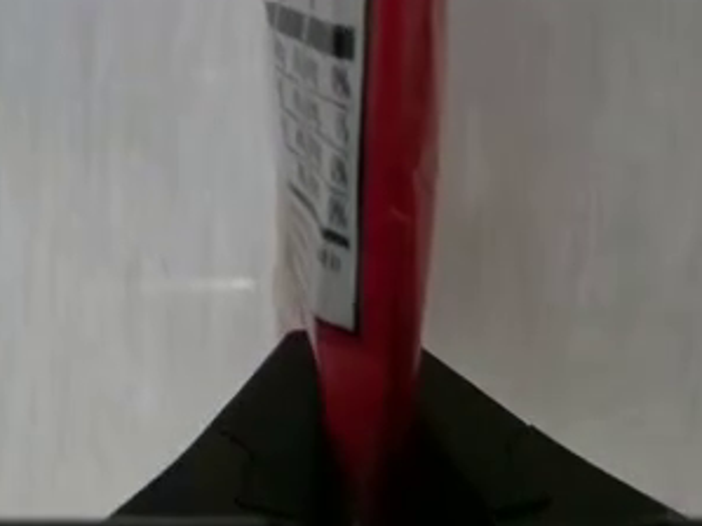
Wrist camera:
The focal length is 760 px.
Depth-wise, which is further back, pixel (88, 290) or pixel (353, 452)?

Pixel (88, 290)

Looking at this photo, what's the depth of pixel (189, 287)?

19.3 cm

Estimate the distance from the camera to pixel (630, 113).

17.8 cm

